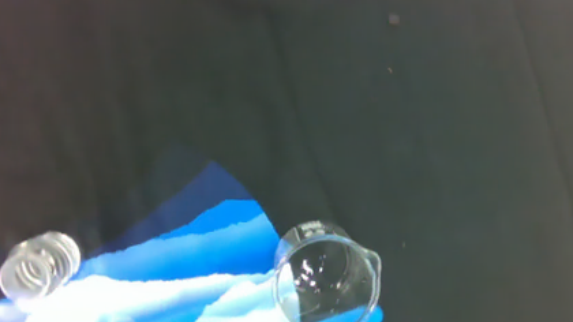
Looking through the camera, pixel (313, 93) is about 543 millimeters away.
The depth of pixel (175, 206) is 542 millimeters.
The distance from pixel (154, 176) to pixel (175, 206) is 31 millimeters.
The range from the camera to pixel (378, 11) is 543 millimeters.
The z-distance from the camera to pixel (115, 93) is 532 millimeters.
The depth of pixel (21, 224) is 534 millimeters.
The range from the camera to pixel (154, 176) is 539 millimeters.
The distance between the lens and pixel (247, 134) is 542 millimeters.
